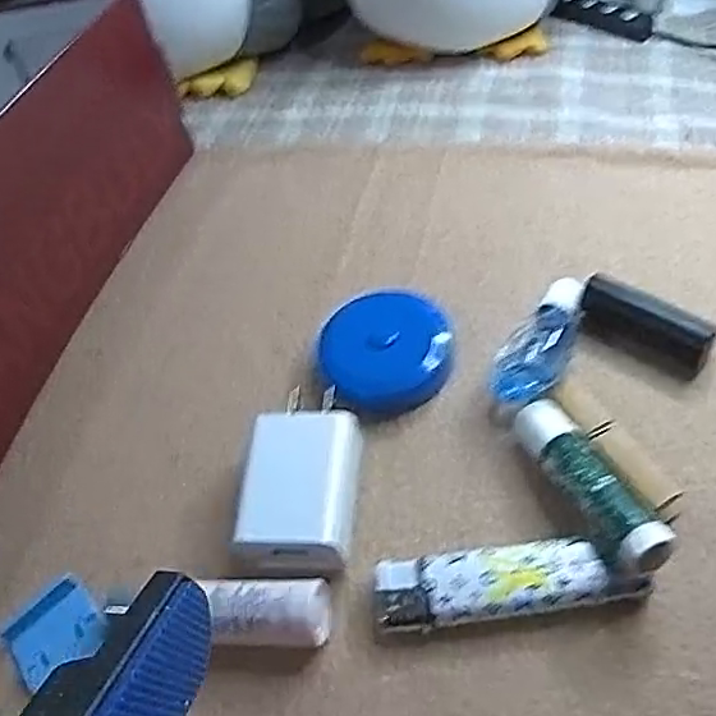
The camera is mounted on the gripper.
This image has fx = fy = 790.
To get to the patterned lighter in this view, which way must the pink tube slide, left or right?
Right.
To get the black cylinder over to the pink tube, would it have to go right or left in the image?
Left.
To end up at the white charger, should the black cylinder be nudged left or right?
Left.
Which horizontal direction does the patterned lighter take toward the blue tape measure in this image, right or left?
Left.
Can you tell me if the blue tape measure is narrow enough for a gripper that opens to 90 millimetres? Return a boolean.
True
